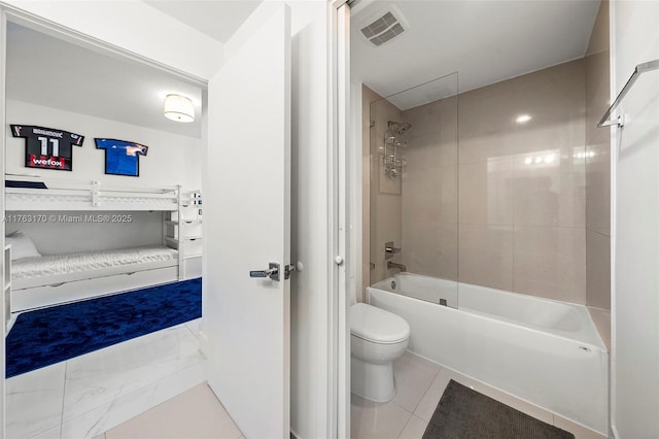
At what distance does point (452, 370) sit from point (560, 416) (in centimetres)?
54

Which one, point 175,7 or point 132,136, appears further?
point 132,136

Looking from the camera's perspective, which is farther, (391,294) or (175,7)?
(391,294)

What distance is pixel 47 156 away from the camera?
301 centimetres

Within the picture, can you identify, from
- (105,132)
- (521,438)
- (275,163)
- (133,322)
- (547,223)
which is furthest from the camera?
(105,132)

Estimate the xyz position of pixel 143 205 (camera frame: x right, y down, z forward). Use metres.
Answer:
(-2.65, -0.20, 3.37)

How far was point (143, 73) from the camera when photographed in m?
2.29

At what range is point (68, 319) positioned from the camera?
2309mm

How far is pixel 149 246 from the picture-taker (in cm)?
393

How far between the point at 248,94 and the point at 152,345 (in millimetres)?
2129

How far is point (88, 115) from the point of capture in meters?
3.28

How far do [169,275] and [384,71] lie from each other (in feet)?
12.8

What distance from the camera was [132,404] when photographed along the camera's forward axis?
1.37 meters

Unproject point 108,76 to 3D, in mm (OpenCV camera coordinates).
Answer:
(-2186, -1412, 2342)

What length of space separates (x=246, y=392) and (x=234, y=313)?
0.37m

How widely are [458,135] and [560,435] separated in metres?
2.15

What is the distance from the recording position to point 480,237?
7.16 feet

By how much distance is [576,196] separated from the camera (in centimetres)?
177

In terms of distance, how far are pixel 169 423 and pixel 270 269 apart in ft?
3.61

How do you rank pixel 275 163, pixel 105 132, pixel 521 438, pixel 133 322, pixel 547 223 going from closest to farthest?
pixel 275 163
pixel 521 438
pixel 547 223
pixel 133 322
pixel 105 132

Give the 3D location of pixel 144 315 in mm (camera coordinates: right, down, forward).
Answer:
(-1929, 1005, 2469)

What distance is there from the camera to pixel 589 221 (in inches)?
64.6

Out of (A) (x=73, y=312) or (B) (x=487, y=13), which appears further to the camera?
(A) (x=73, y=312)
